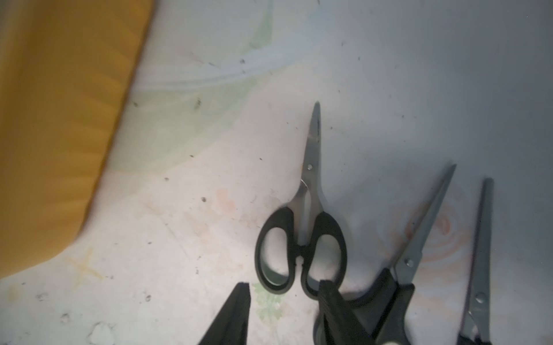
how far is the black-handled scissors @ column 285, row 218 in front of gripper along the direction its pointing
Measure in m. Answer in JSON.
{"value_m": 0.04}
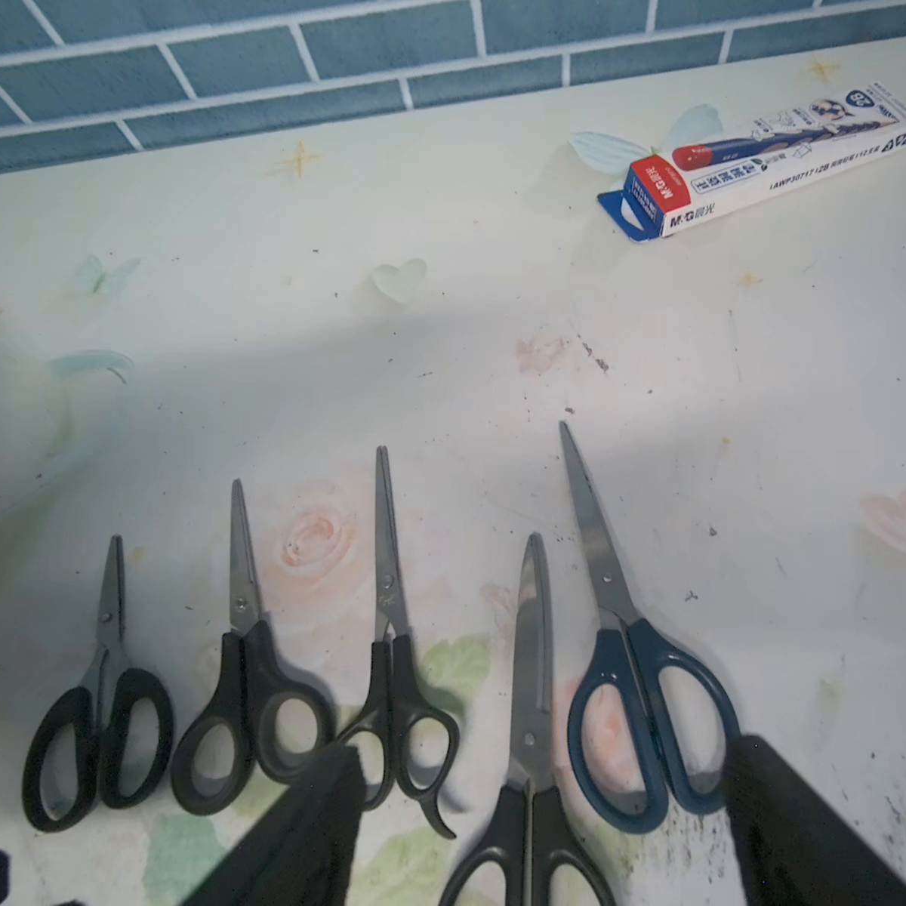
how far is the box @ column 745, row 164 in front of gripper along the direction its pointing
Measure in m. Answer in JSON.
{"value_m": 0.30}
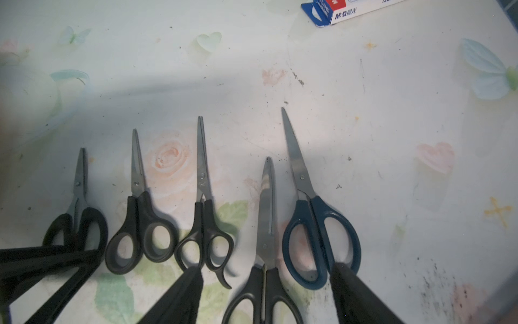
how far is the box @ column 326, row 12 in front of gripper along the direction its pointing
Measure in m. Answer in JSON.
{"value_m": 0.24}
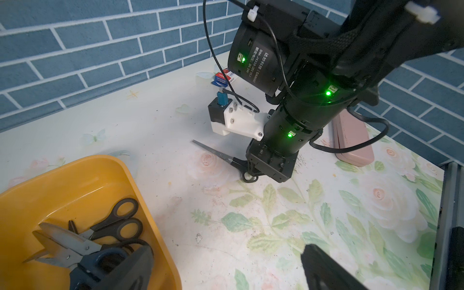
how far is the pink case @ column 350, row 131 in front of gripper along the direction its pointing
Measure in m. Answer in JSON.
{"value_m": 0.30}
